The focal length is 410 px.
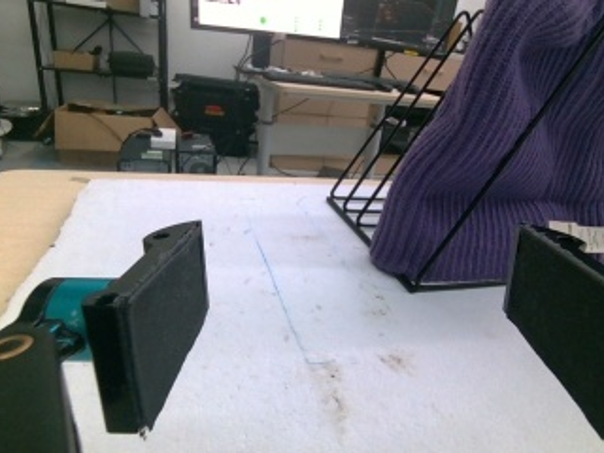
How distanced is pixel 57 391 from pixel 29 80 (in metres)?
3.29

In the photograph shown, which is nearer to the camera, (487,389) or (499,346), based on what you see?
(487,389)

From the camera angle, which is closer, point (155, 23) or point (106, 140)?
point (106, 140)

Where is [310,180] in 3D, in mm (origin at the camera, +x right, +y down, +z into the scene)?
(10, -52, 458)

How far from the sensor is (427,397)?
7.05 inches

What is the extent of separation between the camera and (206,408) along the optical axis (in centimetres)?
16.6

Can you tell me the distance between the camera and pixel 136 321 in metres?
0.07

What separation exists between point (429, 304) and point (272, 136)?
1.70 meters

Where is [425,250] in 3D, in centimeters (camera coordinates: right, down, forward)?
(8.0, 1.5, 26.1)

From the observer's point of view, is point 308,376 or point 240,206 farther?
point 240,206

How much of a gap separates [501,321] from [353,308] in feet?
0.29

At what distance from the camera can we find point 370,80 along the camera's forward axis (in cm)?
184.6

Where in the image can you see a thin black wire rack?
(497, 172)

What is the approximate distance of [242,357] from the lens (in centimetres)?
19.4

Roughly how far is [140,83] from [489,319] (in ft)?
10.04

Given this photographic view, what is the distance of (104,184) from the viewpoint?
37.4 cm

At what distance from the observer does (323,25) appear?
167.3 cm

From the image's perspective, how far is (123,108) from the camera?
2576mm
